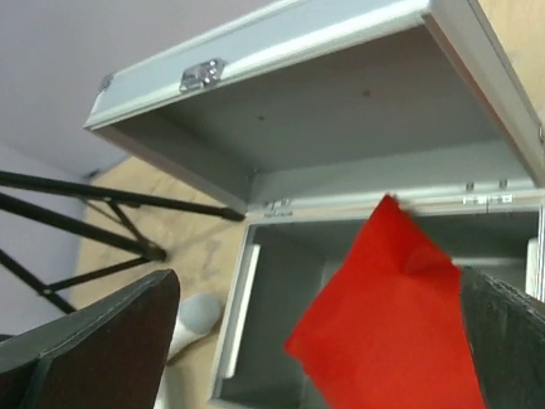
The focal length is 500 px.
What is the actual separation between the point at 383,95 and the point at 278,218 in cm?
16.2

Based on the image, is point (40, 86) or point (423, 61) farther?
point (40, 86)

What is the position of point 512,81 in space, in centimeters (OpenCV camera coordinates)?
(12.0, -6.2, 23.8)

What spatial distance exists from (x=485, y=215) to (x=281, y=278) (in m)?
0.209

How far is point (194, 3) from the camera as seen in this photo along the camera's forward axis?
2.203 feet

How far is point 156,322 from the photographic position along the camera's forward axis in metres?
0.134

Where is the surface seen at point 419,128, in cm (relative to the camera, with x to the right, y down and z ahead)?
(9.4, -4.8, 30.9)

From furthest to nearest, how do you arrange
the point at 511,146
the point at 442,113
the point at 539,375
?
the point at 442,113
the point at 511,146
the point at 539,375

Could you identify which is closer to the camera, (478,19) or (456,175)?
(478,19)

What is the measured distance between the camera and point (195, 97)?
341 millimetres

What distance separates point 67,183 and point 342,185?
1.077 feet

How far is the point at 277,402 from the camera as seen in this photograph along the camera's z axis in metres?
0.446

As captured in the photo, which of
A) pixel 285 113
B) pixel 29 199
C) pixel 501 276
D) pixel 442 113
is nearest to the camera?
pixel 442 113

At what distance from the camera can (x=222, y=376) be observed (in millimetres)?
404

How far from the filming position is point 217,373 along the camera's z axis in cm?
40.2

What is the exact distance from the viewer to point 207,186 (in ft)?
1.345

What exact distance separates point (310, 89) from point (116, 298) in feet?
0.687

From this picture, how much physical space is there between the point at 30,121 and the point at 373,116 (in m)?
0.753

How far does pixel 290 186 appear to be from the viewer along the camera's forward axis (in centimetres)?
41.4

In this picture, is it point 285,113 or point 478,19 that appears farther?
point 285,113

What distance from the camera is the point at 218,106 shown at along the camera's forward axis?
1.128 feet

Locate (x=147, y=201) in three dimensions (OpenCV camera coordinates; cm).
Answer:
(-14.3, -0.3, 59.0)

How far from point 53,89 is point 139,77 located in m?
0.579
